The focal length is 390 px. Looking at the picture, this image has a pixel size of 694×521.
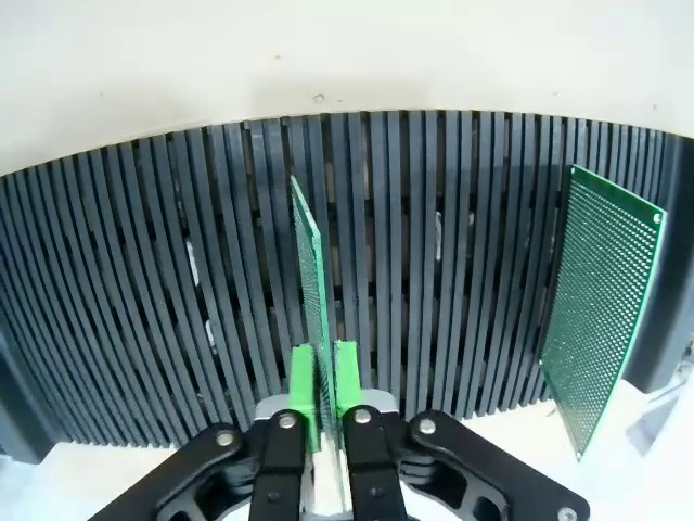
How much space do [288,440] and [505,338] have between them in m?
0.147

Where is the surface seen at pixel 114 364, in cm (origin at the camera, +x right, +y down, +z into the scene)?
(-12.3, 4.9, 17.8)

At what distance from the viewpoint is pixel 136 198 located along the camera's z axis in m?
0.150

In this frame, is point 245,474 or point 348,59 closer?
point 245,474

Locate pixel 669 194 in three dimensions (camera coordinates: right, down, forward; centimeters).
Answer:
(19.1, -4.5, 17.5)

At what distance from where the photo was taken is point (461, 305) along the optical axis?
18.9 centimetres

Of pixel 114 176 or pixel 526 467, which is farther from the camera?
pixel 114 176

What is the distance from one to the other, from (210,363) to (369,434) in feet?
0.382

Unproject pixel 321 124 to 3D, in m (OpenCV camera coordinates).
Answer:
(-0.011, -0.059, 0.151)

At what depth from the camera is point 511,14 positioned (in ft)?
0.500

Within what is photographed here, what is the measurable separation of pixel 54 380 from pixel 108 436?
0.163 feet

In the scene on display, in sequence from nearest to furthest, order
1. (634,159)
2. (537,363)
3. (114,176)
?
(114,176)
(634,159)
(537,363)

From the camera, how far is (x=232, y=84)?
15.5 centimetres

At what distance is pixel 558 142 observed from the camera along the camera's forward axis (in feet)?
0.528

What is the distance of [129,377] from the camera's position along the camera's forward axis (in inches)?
7.21

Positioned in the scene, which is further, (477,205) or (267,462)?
(477,205)

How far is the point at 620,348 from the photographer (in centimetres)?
12.4

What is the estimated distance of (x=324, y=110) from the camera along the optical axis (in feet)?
0.542

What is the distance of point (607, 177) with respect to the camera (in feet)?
0.562

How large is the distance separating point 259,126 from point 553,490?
153 mm

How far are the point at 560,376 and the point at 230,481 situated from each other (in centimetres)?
17.0

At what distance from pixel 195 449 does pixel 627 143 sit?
9.15 inches

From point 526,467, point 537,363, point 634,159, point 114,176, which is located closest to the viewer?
point 526,467
